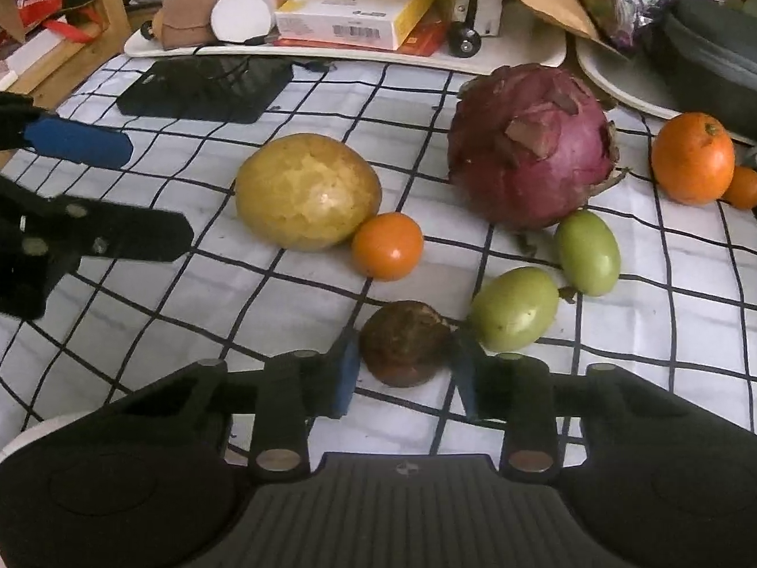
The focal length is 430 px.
Question: narrower than 0.014 m, the tiny orange fruit at (387, 246)? Reply YES or NO.
Answer: NO.

Question: i wonder if the dark brown fruit at (406, 337) is wider than 0.017 m
Reply YES or NO.
Answer: YES.

Question: Checking: how far is the tiny orange fruit at (387, 246) from the dark brown fruit at (406, 337)?
Answer: 0.042 m.

Question: Who's closer to the camera, the tiny orange fruit at (387, 246) or the dark brown fruit at (406, 337)?
Answer: The dark brown fruit.

